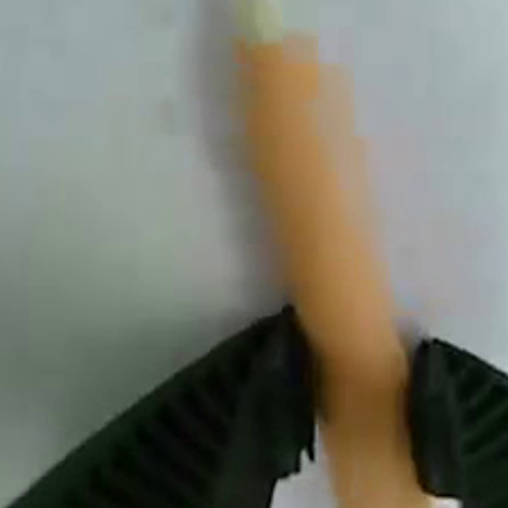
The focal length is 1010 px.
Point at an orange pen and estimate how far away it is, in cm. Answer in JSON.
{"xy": [305, 159], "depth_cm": 11.7}
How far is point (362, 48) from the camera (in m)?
0.116
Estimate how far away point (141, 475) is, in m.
0.100
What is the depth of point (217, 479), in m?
0.100
